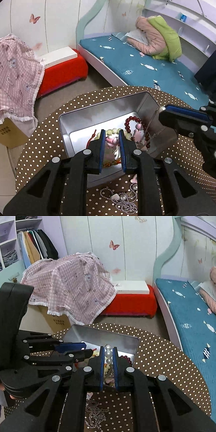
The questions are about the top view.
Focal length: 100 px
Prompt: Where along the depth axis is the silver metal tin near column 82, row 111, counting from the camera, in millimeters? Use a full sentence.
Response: From the viewpoint of this photo, the silver metal tin near column 82, row 111 is 131 mm away.

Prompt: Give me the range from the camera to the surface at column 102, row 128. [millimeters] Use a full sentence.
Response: Relative to the camera, the surface at column 102, row 128 sits at a depth of 184 mm.

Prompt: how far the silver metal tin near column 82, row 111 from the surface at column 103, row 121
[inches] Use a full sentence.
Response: Taking depth into account, the silver metal tin near column 82, row 111 and the surface at column 103, row 121 are 2.5 in apart.

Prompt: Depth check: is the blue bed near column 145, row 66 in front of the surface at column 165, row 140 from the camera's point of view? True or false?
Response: false

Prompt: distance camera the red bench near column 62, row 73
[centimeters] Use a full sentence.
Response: Seen from the camera, the red bench near column 62, row 73 lies at a depth of 95.5 cm.

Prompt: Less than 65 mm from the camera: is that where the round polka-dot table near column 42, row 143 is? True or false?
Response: false

